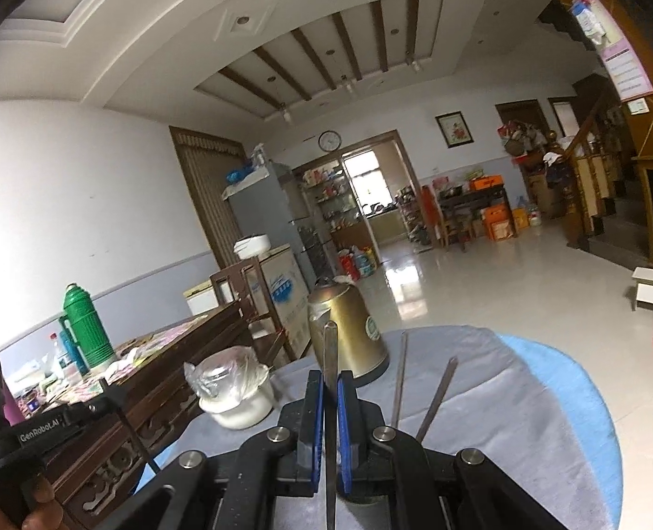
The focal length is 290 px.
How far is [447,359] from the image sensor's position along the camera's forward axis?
1.720ft

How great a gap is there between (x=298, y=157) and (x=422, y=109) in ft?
7.200

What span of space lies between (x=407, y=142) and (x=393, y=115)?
0.510m

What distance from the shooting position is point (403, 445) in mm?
67

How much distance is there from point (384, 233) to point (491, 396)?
4679mm

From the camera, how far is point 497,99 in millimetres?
3573

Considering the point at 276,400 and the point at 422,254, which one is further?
the point at 422,254

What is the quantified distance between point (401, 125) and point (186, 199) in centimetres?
340.7

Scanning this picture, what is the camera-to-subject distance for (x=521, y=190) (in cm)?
381.7

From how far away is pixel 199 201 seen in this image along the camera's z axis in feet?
8.570

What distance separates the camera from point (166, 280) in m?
1.936

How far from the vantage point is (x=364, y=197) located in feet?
15.829

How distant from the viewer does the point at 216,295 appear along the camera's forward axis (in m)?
1.759

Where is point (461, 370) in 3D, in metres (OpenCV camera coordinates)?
(0.257, 0.192, 0.469)

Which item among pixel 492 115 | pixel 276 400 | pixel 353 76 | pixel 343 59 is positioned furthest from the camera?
pixel 492 115

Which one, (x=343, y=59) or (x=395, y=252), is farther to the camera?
(x=395, y=252)

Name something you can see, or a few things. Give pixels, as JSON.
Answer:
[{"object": "grey chopstick", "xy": [331, 463]}]

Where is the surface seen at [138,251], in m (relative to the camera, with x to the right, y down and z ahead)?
(-1.354, -0.139, 1.748)
